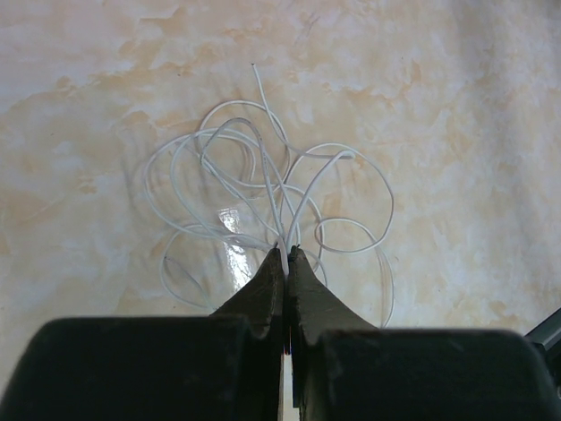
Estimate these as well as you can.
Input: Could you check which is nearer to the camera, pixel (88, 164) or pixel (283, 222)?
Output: pixel (88, 164)
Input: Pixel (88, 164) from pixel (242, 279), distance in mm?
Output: 103
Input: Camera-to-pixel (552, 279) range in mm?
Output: 393
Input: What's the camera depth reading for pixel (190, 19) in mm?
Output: 209
